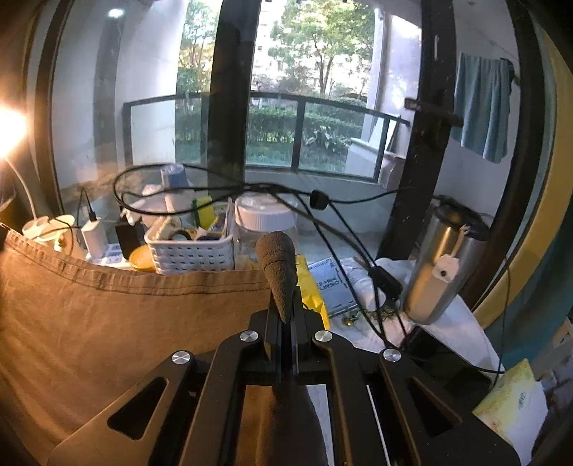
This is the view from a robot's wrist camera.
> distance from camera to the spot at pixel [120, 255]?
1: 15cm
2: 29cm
2
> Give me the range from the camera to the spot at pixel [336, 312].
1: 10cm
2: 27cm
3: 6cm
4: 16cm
2
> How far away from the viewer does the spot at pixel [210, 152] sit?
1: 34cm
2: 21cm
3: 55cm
1
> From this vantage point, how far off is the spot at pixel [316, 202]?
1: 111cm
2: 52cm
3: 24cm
3
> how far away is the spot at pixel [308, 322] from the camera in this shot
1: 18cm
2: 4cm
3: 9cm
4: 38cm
3
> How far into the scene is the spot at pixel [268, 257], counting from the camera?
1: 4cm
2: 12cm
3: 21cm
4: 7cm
2
